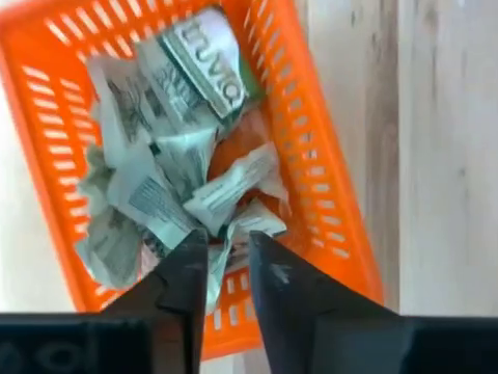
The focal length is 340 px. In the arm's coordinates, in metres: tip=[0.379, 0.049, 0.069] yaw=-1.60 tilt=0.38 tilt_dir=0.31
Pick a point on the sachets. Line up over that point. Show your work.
Sachets: at (168, 178)
Spot straight below the gripper: (236, 235)
Offset right in the image ≈ -0.029 m
Offset up in the image ≈ 0.025 m
Image right, in the arm's axes = (cos(yaw), sin(yaw)) = (cos(-1.60), sin(-1.60)) = (-0.029, -1.000)
Image up, in the arm's axes = (-sin(yaw), cos(yaw)) = (1.000, -0.029)
Move = offset right × image right + offset up × image up = -0.029 × (-0.029, -1.000) + 0.025 × (1.000, -0.029) = (0.026, 0.028) m
New position = tip + move = (0.379, 0.049) + (0.026, 0.028) = (0.405, 0.077) m
Distance to move = √(0.026² + 0.028²) = 0.038 m
Already lined up (within 0.02 m)? 0.038 ≥ 0.02, so no
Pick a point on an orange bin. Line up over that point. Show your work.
Orange bin: at (323, 197)
Spot straight below the gripper: (236, 235)
Offset right in the image ≈ 0.035 m
Offset up in the image ≈ 0.016 m
Image right, in the arm's axes = (cos(yaw), sin(yaw)) = (cos(-1.60), sin(-1.60)) = (-0.029, -1.000)
Image up, in the arm's axes = (-sin(yaw), cos(yaw)) = (1.000, -0.029)
Move = offset right × image right + offset up × image up = 0.035 × (-0.029, -1.000) + 0.016 × (1.000, -0.029) = (0.015, -0.035) m
New position = tip + move = (0.379, 0.049) + (0.015, -0.035) = (0.394, 0.014) m
Distance to move = √(0.015² + (-0.035)²) = 0.038 m
Already lined up (within 0.02 m)? 0.038 ≥ 0.02, so no
